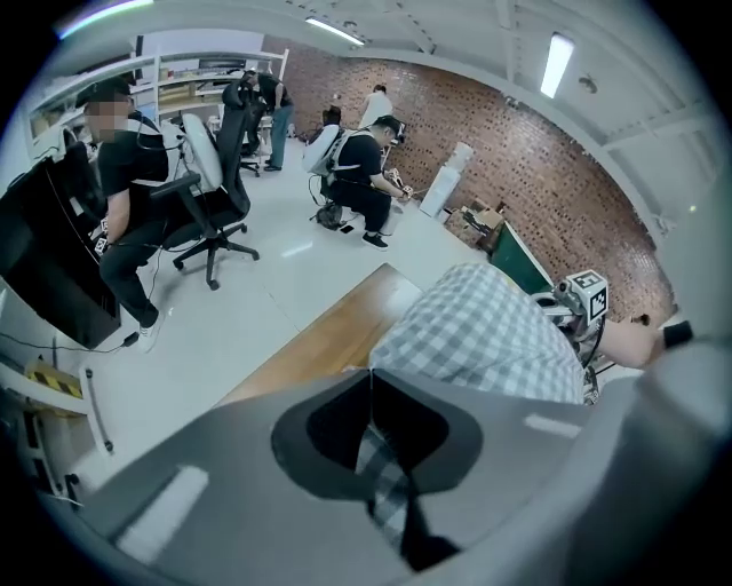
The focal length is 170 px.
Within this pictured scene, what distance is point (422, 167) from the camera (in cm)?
259.7

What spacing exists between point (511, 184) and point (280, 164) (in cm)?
339.0

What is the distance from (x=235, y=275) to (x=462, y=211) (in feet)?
9.725

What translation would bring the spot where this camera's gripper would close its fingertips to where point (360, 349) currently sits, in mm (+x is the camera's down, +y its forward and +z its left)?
(69, 215, 30)

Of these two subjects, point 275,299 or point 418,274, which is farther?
point 418,274

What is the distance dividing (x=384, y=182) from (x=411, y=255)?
32.84 inches

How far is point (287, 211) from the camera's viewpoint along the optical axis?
146.2 centimetres

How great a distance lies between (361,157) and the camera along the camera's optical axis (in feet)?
3.281

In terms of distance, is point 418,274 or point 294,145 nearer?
point 418,274

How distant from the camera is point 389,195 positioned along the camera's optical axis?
4.070 ft

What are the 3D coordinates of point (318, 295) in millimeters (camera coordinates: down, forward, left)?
(61, 1125, 356)

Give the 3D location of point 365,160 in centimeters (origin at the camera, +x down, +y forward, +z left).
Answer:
(-84.7, 101.4, 4.4)

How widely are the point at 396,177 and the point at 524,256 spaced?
184.6 centimetres

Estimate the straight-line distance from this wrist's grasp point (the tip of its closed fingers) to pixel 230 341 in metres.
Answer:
1.033

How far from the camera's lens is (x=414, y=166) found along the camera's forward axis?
265.0cm

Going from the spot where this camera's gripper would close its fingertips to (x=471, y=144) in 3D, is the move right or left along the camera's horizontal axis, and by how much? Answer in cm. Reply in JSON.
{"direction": "right", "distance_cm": 155.3}

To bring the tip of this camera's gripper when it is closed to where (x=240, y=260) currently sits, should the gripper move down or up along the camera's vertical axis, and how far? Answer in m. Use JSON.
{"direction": "up", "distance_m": 0.236}

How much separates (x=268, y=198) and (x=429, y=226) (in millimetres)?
2092

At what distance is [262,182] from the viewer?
1575 mm

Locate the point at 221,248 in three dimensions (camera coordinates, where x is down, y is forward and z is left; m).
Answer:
(-0.272, 1.000, 1.082)

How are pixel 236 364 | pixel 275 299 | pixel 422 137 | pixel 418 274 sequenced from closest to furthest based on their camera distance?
1. pixel 236 364
2. pixel 275 299
3. pixel 418 274
4. pixel 422 137

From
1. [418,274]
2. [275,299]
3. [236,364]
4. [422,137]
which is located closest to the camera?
[236,364]

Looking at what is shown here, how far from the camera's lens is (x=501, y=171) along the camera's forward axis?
2000 mm

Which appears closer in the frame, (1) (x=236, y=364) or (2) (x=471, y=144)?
(1) (x=236, y=364)

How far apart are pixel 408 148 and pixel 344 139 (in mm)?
2290

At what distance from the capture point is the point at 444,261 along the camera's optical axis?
1.989 m

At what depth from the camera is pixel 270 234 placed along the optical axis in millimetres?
1248
